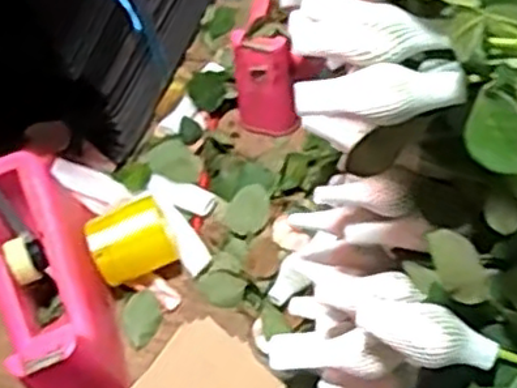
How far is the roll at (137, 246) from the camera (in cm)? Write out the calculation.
Endpoints: (93, 261), (167, 223)
Physical size ≈ 6.9 cm
Apparent size = √((167 − 93)² + (261 − 223)²) = 83 px
Focal length ≈ 790 px
Depth = focal length × physical size / apparent size = 790 × 6.9 / 83 = 65.7 cm
